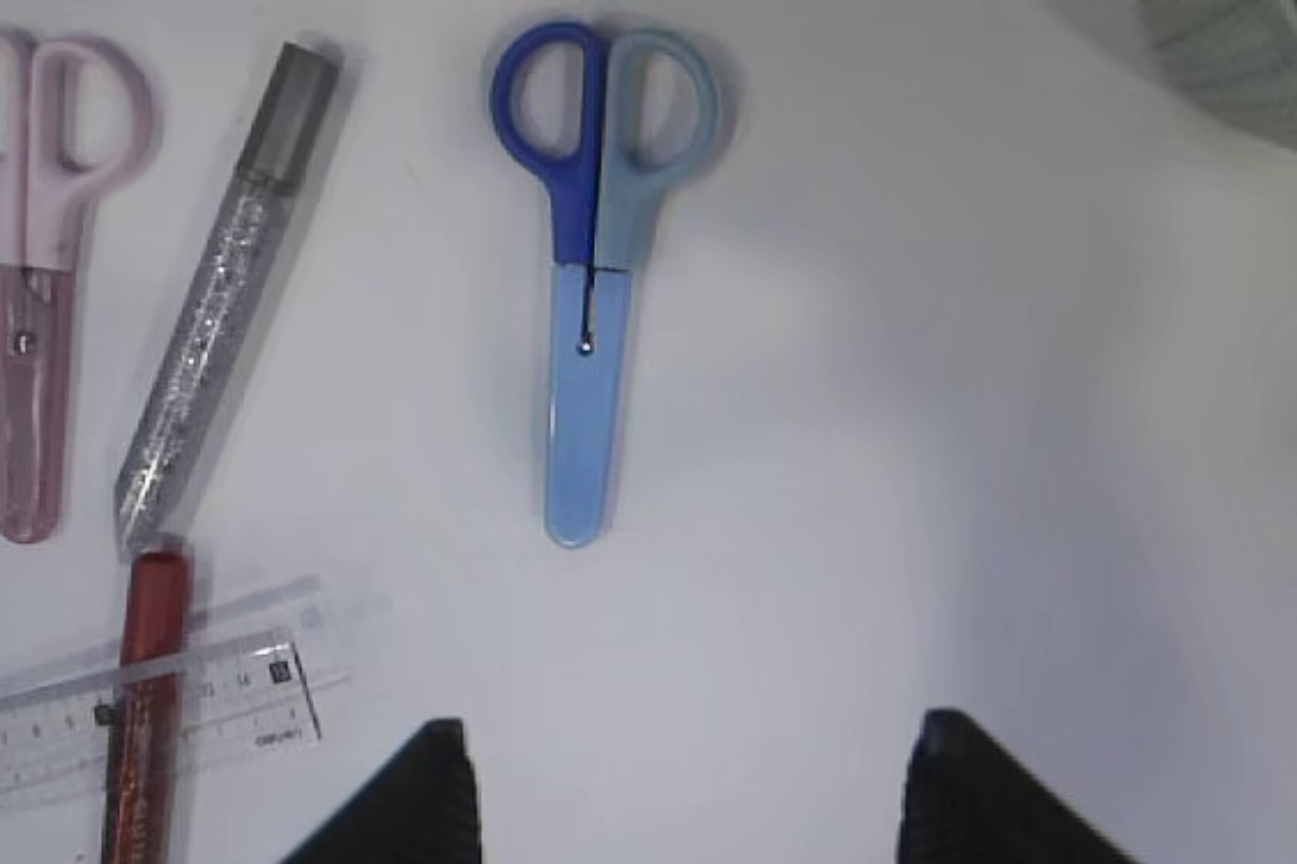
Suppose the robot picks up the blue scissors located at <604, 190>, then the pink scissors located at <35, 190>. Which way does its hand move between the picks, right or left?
left
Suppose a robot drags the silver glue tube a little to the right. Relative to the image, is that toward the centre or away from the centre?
toward the centre
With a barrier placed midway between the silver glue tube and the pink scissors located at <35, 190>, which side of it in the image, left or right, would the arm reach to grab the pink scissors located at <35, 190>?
left
